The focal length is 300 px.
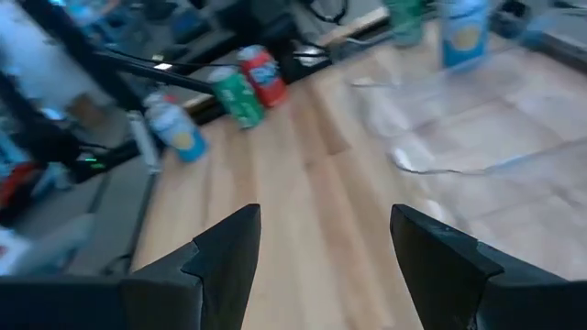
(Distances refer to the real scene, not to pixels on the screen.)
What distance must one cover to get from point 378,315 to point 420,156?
0.219m

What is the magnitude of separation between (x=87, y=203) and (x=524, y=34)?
94.7 cm

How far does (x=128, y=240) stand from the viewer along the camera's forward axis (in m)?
0.533

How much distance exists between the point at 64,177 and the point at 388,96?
0.826 metres

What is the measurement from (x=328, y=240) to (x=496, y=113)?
0.291 meters

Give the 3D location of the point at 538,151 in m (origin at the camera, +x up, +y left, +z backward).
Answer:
(0.019, -0.281, -0.344)

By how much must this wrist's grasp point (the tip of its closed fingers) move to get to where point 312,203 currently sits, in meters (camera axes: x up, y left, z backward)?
(-0.032, -0.008, -0.318)

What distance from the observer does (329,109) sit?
57.1 centimetres

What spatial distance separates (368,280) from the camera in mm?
321

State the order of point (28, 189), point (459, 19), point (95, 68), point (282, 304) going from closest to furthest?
point (282, 304), point (459, 19), point (95, 68), point (28, 189)

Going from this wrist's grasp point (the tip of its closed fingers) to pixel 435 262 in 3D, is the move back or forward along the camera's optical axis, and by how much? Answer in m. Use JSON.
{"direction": "back", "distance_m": 0.032}

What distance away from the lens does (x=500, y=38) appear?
0.510 metres

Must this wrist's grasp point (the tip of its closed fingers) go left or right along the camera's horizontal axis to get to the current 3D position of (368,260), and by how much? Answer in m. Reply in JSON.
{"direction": "right", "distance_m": 0.068}

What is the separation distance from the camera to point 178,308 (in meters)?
0.048

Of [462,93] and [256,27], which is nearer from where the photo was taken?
[462,93]

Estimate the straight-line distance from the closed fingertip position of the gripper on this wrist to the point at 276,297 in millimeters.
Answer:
277

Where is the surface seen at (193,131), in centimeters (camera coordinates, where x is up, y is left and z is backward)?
(7.5, 21.8, -60.9)

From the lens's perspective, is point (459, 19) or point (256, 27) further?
point (256, 27)

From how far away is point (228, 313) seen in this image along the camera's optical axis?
72 millimetres

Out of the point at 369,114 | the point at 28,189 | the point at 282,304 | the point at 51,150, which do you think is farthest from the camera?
the point at 28,189

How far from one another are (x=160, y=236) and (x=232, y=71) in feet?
1.068

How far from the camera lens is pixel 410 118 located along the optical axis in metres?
0.466

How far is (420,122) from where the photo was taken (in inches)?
17.80

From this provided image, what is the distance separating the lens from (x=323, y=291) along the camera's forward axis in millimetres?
333

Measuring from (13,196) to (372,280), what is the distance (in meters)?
4.024

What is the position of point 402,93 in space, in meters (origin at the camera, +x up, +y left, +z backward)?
(0.129, -0.180, -0.517)

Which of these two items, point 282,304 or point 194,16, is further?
point 194,16
